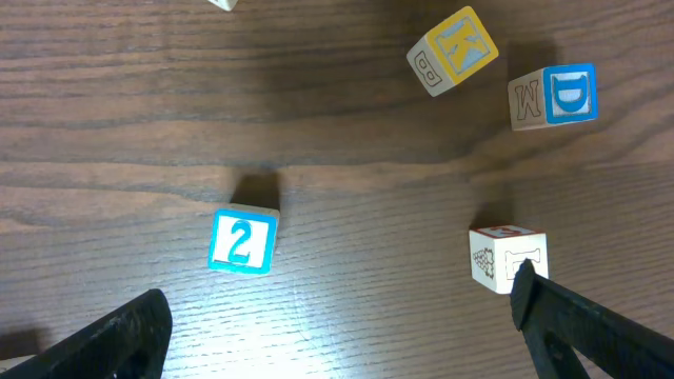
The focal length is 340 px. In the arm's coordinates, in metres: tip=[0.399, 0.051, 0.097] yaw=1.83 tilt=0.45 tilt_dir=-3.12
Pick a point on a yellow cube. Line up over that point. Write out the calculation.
Yellow cube: pixel (455, 51)
Where the gripper would land: (313, 249)
Offset right in the picture ≈ 0.068 m
Offset up in the picture ≈ 0.105 m
Picture right, in the arm's axes = (cos(yaw), sin(yaw)) = (cos(1.83), sin(1.83)) = (-0.256, 0.967)
Picture up, in the arm's axes = (-sin(yaw), cos(yaw)) = (-0.967, -0.256)
Move = offset right × picture right + offset up × picture up = 0.068 × (-0.256, 0.967) + 0.105 × (-0.967, -0.256) = (-0.119, 0.039) m
New position = tip + move = (0.399, 0.051) + (-0.119, 0.039) = (0.280, 0.090) m
Distance to move = √((-0.119)² + 0.039²) = 0.125 m
Lined up before moving (within 0.02 m)? 0.125 ≥ 0.02, so no
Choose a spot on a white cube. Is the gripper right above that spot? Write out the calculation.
White cube: pixel (244, 222)
Where the gripper would land: (313, 249)
Offset right in the picture ≈ -0.035 m
Offset up in the picture ≈ 0.019 m
Picture right, in the arm's axes = (cos(yaw), sin(yaw)) = (cos(1.83), sin(1.83)) = (-0.256, 0.967)
Picture up, in the arm's axes = (-sin(yaw), cos(yaw)) = (-0.967, -0.256)
Move = offset right × picture right + offset up × picture up = -0.035 × (-0.256, 0.967) + 0.019 × (-0.967, -0.256) = (-0.009, -0.039) m
New position = tip + move = (0.399, 0.051) + (-0.009, -0.039) = (0.390, 0.012) m
Distance to move = √((-0.009)² + (-0.039)²) = 0.040 m
Lined up (within 0.02 m)? 0.040 ≥ 0.02, so no
